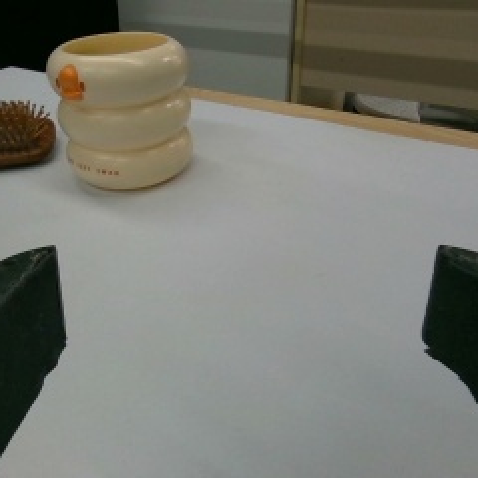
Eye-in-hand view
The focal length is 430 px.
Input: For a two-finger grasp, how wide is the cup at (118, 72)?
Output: ~9.6 centimeters
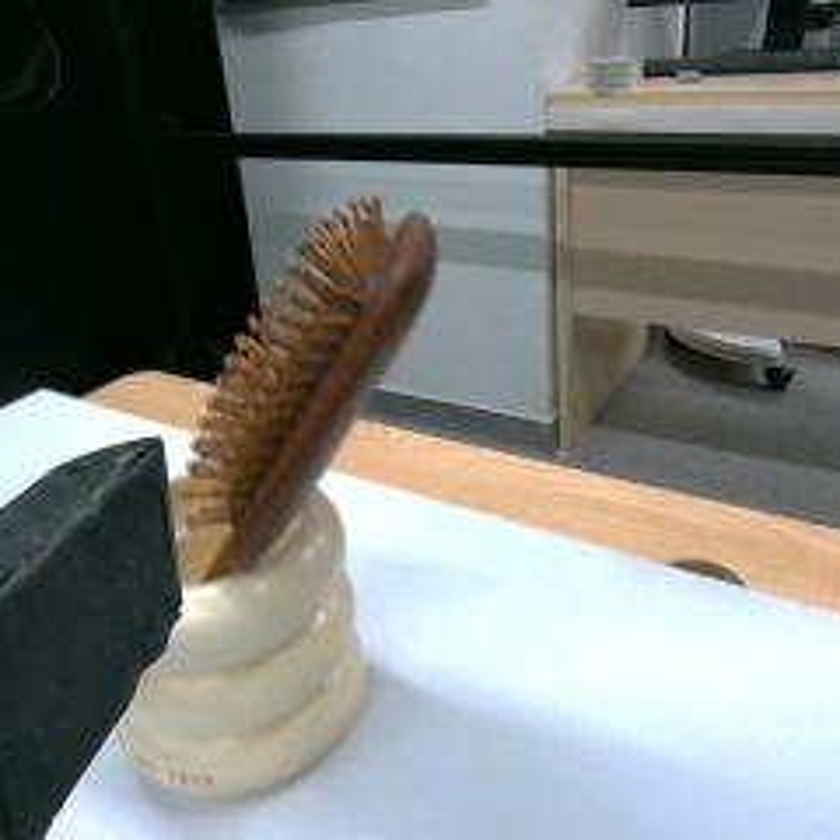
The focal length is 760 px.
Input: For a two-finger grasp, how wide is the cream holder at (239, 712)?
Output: ~10.1 centimeters
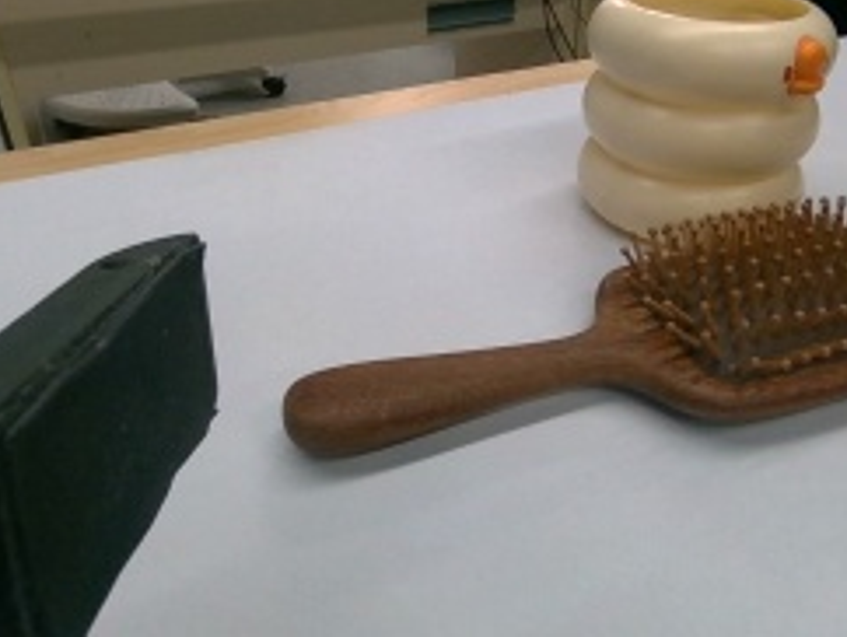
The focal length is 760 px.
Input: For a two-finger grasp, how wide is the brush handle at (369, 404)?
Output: ~2.1 centimeters
